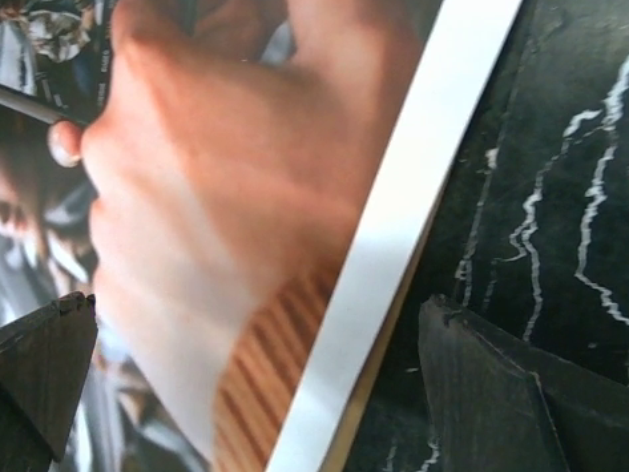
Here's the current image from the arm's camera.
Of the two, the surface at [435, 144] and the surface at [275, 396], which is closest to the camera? surface at [435, 144]
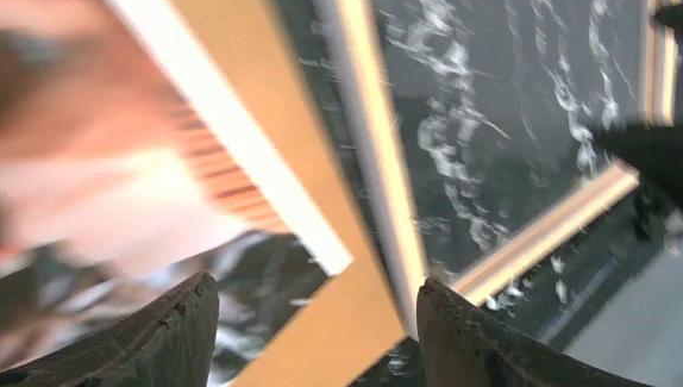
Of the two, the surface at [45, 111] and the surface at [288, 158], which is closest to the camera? surface at [45, 111]
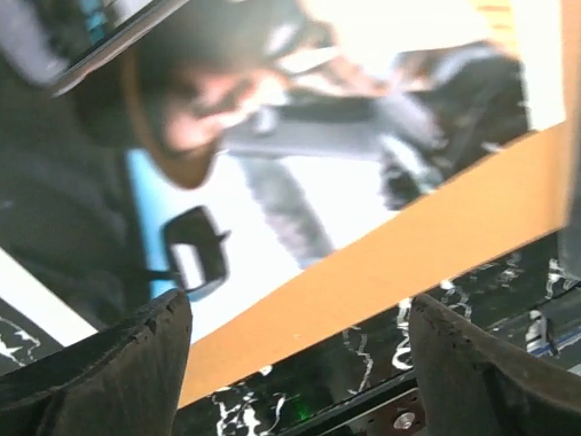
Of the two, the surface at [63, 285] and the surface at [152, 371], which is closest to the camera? surface at [152, 371]
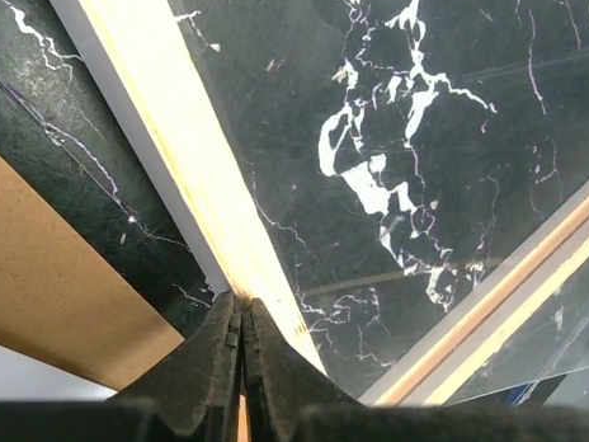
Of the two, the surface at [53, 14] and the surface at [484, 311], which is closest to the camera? surface at [53, 14]
